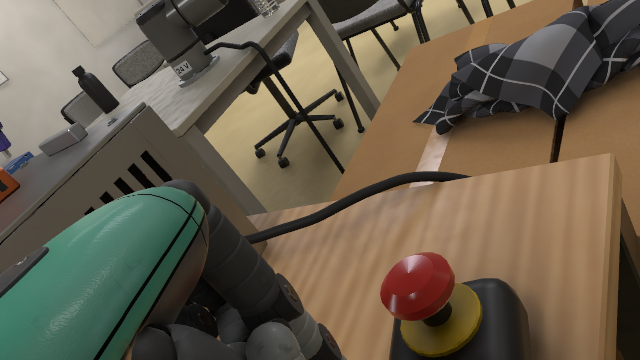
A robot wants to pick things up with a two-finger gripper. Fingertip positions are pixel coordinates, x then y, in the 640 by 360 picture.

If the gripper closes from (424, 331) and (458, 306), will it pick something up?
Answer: No

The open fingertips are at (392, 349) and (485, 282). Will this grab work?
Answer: Yes

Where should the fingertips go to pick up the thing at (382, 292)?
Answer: [[389, 352], [489, 282]]

